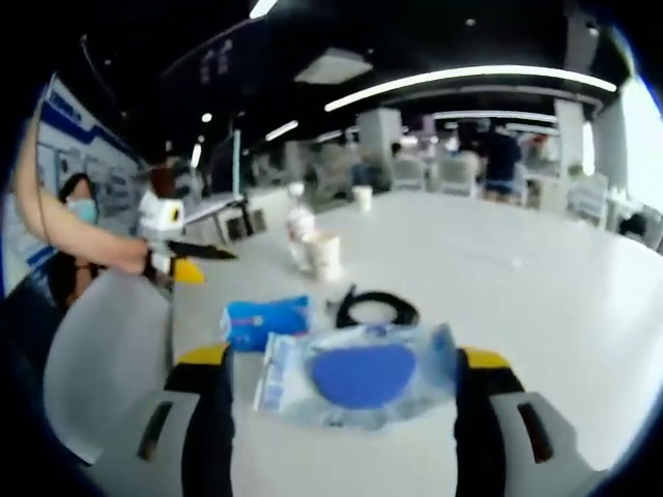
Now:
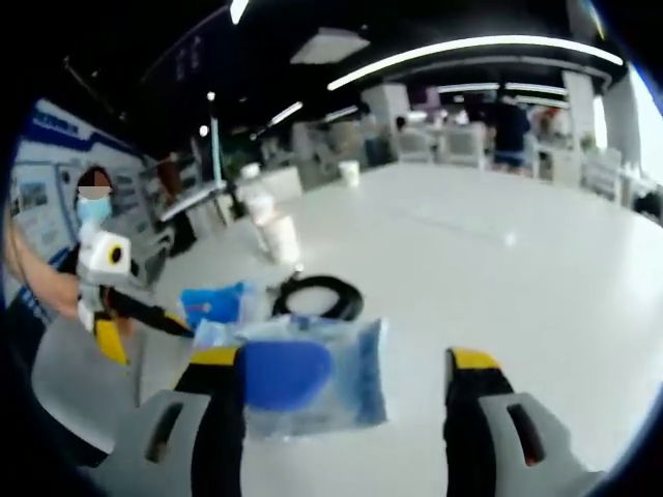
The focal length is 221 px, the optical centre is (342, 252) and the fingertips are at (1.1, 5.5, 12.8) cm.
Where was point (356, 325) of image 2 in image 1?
[428, 329]
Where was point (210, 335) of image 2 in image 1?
[283, 348]
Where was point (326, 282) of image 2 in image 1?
[380, 297]
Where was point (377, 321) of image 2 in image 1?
[444, 325]
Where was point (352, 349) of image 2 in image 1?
[430, 348]
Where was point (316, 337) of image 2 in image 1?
[395, 341]
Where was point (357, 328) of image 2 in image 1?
[430, 332]
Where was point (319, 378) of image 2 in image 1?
[406, 375]
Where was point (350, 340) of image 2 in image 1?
[426, 341]
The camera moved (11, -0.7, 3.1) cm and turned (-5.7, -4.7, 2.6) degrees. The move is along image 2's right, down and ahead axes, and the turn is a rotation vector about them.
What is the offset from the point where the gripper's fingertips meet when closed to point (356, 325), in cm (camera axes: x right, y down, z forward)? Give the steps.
In image 1: (428, 329)
Lens distortion: too large to triangulate
Depth: about 20.3 cm
Right of the camera: about 1.4 cm
Down from the camera: about 7.0 cm
From the fingertips = (right, down, depth) - fingertips = (1.4, 7.0, 20.3) - (1.1, 5.5, 12.8) = (0.3, 1.5, 7.5) cm
Between the fingers? no
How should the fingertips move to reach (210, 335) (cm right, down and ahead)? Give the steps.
In image 1: (283, 348)
Lens distortion: too large to triangulate
Depth: about 21.0 cm
Right of the camera: about -15.3 cm
Down from the camera: about 9.7 cm
From the fingertips = (right, down, depth) - fingertips = (-15.3, 9.7, 21.0) - (1.1, 5.5, 12.8) = (-16.4, 4.2, 8.2) cm
Between the fingers? no
